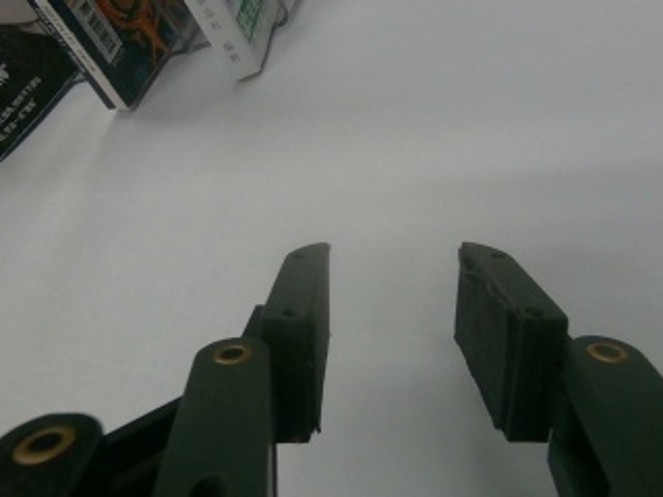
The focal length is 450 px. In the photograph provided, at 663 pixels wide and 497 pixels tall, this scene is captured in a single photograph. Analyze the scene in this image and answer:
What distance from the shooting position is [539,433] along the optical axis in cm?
7.3

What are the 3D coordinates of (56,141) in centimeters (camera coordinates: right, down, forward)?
(-18.3, -7.1, 30.9)

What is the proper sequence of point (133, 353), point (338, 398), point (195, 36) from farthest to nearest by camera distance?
1. point (195, 36)
2. point (133, 353)
3. point (338, 398)

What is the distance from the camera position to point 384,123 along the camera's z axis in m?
0.186

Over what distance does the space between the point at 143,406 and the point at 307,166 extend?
10.9cm

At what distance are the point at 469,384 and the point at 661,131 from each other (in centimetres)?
9.9

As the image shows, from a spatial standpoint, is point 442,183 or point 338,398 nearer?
point 338,398

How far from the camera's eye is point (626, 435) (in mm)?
51

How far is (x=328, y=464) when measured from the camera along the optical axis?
0.400ft

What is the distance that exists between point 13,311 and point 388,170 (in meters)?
0.188

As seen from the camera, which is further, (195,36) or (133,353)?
(195,36)

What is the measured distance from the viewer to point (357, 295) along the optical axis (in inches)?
5.82

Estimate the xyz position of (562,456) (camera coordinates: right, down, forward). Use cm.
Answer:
(3.5, 3.1, 6.6)

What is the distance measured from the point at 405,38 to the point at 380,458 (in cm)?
18.1

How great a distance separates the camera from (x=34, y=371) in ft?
0.623

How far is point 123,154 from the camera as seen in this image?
0.856 feet

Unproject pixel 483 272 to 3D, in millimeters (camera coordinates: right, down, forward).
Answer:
(29, 5, 85)

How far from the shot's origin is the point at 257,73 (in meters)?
0.248

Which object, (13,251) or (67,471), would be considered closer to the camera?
(67,471)

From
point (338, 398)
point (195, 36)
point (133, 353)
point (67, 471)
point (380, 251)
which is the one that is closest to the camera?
point (67, 471)

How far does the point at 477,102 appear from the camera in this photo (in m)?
0.171

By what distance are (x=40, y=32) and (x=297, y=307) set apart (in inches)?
14.14

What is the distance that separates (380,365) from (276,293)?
61mm
